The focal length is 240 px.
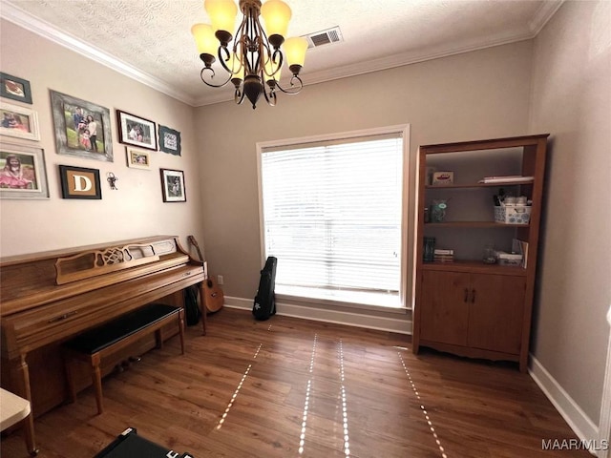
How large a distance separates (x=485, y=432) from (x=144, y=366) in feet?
8.11

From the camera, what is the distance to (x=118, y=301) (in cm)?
166

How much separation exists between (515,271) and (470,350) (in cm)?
73

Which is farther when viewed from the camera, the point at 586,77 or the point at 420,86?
the point at 420,86

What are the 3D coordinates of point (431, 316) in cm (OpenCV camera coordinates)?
(107, 74, 204)

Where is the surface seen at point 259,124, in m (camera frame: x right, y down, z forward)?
(-0.53, -1.19, 2.74)

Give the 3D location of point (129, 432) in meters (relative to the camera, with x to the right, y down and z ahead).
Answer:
(-0.81, 0.94, 1.11)

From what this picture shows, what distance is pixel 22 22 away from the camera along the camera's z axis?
1604mm

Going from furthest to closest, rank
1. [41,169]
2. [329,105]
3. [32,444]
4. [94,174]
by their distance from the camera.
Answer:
[329,105]
[94,174]
[41,169]
[32,444]

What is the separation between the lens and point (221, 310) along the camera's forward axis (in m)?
3.07

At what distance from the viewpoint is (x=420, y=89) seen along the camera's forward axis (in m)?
2.18

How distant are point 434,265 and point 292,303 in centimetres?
161

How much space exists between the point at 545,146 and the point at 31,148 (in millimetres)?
3549

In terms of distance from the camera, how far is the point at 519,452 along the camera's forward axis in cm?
127

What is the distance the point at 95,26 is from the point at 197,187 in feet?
5.39

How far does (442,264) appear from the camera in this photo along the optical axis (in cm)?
200

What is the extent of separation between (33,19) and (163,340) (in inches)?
105

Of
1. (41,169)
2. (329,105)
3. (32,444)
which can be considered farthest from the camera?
(329,105)

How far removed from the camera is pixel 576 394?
140 centimetres

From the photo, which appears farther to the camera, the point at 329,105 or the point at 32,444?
the point at 329,105

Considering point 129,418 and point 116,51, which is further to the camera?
point 116,51

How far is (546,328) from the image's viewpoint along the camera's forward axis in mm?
1704

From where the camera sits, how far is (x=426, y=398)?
64.4 inches
